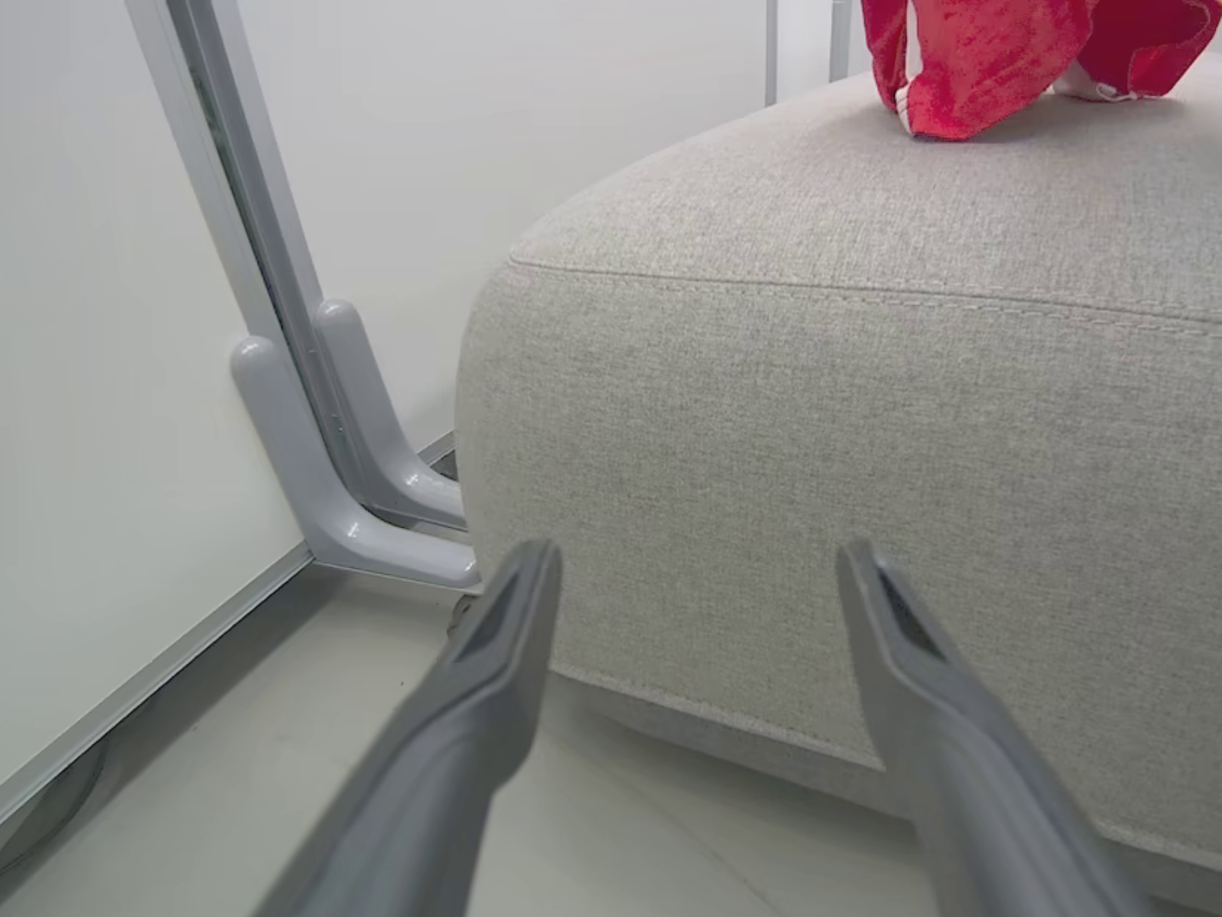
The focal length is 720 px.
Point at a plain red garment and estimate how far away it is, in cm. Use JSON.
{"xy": [999, 46], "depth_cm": 29.1}
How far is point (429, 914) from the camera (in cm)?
6.2
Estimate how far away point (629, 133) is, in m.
0.936
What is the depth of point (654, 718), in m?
0.407
